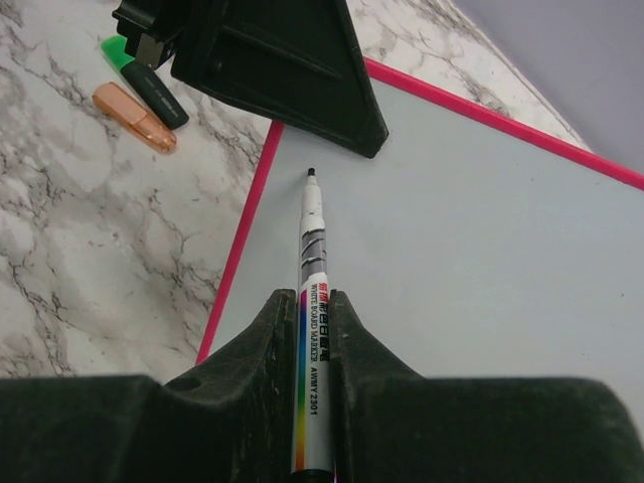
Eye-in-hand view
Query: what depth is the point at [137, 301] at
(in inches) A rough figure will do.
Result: 14
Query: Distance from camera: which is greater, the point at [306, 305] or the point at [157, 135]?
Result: point at [157, 135]
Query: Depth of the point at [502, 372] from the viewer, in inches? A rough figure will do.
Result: 10
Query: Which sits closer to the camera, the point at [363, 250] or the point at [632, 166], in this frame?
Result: point at [363, 250]
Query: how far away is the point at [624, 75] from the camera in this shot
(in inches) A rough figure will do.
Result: 21
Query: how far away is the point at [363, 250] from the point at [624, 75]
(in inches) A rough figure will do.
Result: 20
